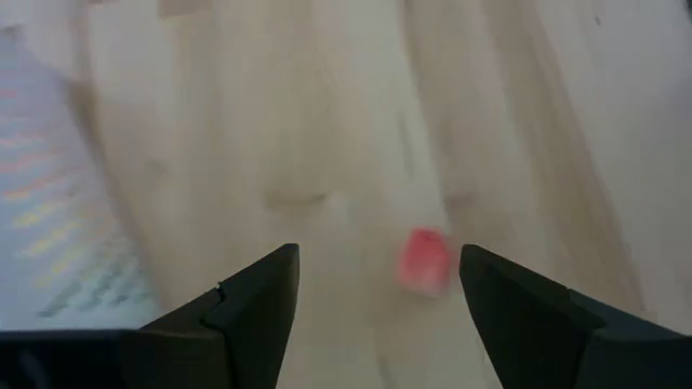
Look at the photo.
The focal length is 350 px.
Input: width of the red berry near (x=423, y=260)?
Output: 3.3 centimeters
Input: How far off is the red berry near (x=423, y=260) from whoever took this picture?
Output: 21.8 centimeters
